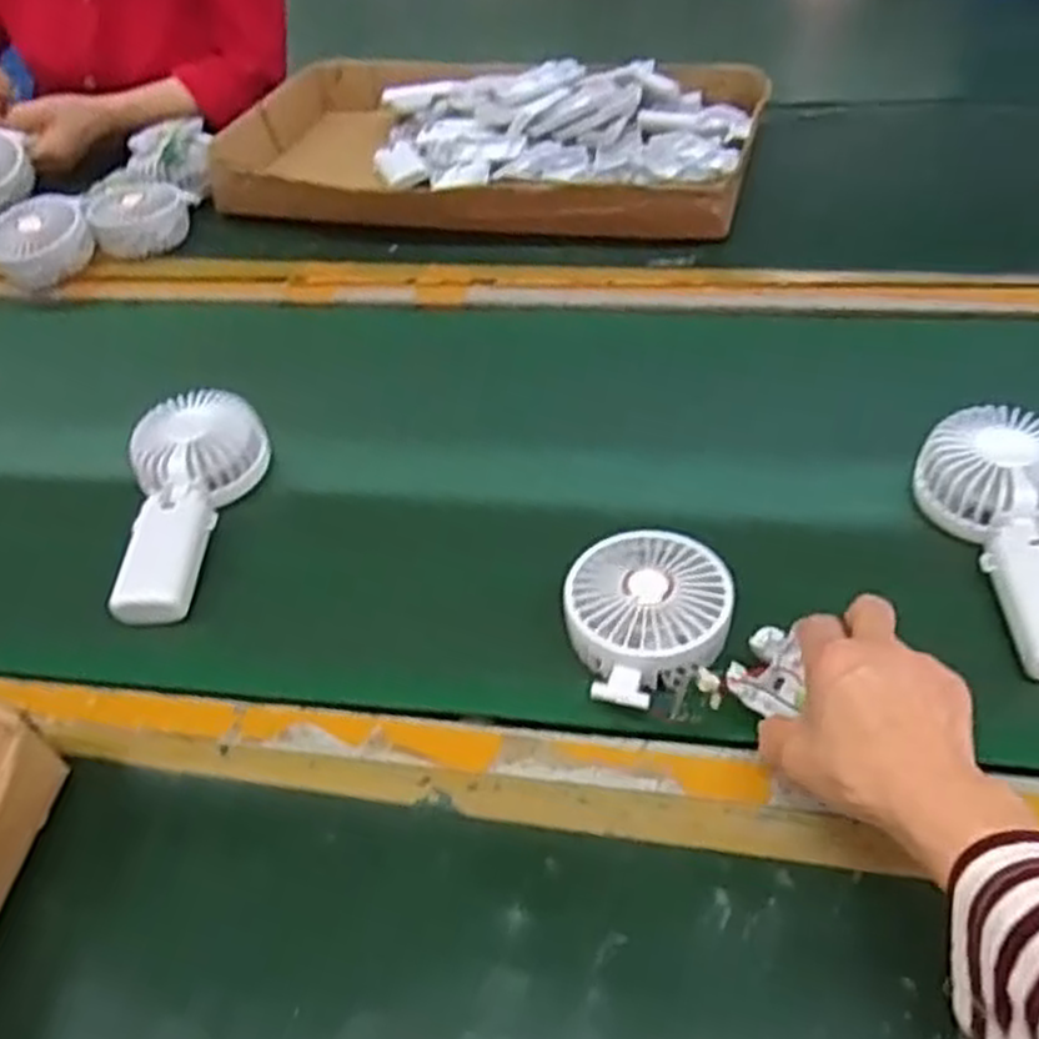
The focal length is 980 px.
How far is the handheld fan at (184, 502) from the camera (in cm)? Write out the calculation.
Edge pixels: (206, 388), (176, 623)
Physical size ≈ 15.1 cm
Size in pixels = √((206 − 176)² + (623 − 388)²) = 237 px
Depth = focal length × physical size ÷ size in pixels = 980 × 15.1 ÷ 237 = 62.4 cm
